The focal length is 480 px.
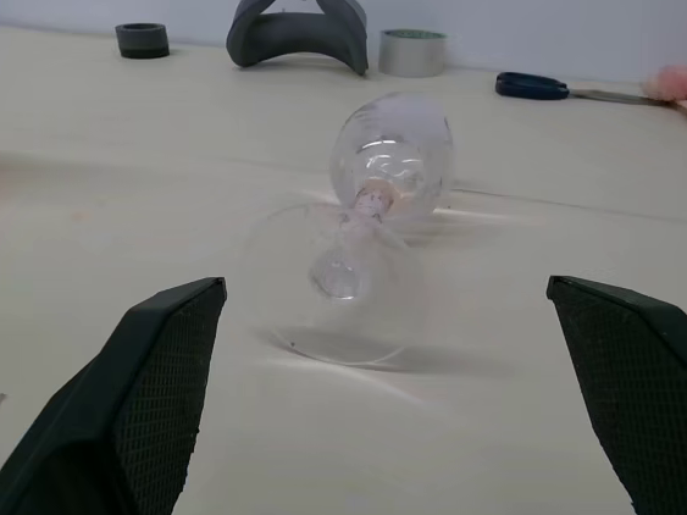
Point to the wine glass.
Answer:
[370,242]

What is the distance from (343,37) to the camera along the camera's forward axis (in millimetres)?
522

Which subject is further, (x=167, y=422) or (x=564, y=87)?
(x=564, y=87)

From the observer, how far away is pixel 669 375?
0.07 metres

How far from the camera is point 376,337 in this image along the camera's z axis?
0.652ft

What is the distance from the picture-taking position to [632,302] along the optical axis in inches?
3.14

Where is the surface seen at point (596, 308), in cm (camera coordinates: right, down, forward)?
(4.6, 0.9, 8.7)

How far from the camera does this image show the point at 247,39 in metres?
0.53

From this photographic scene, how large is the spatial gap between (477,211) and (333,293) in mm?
125

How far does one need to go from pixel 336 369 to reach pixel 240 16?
44.9cm

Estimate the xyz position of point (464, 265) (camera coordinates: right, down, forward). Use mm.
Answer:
(60, 4, 243)

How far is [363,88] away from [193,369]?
49.0cm

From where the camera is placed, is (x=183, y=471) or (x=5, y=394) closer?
(x=183, y=471)

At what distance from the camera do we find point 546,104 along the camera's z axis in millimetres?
519

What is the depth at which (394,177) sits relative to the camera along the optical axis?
0.776 feet

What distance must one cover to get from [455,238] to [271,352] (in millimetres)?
127

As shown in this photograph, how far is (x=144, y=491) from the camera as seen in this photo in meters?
0.06
